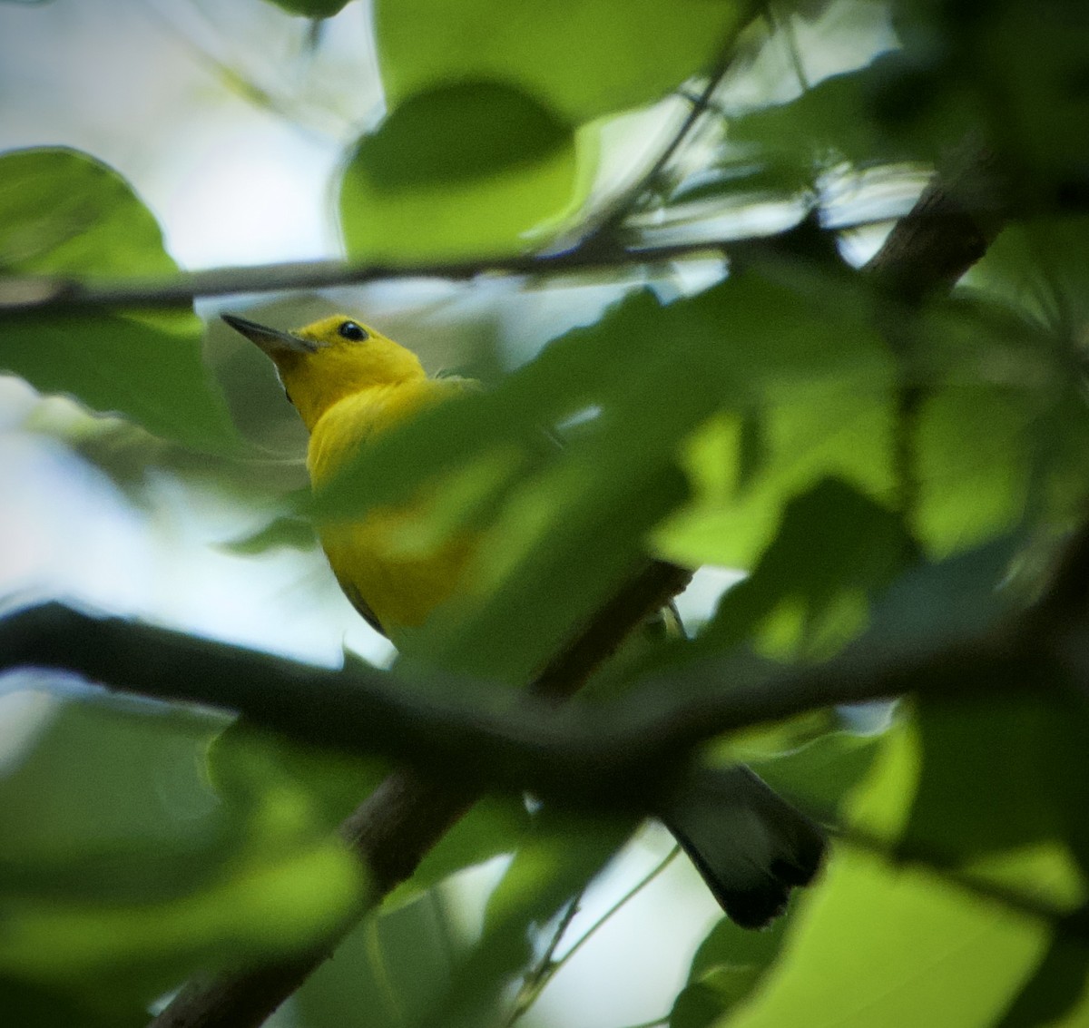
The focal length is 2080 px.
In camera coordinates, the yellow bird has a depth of 34 centimetres.
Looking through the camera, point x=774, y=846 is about 28 centimetres away.
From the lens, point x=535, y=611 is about 17 centimetres away.
